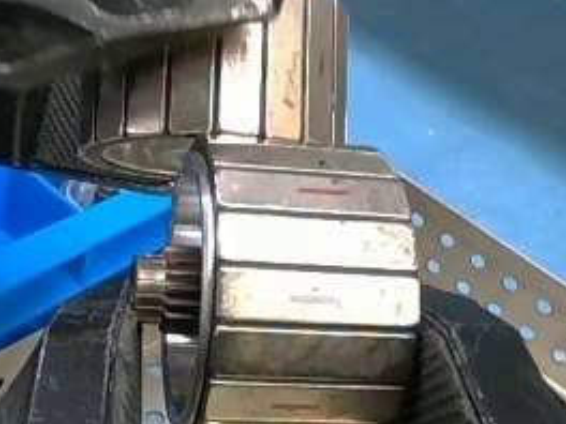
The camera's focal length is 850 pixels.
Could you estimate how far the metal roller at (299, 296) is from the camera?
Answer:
83 millimetres
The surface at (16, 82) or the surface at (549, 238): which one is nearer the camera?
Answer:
The surface at (16, 82)
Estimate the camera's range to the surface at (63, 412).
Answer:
69 millimetres
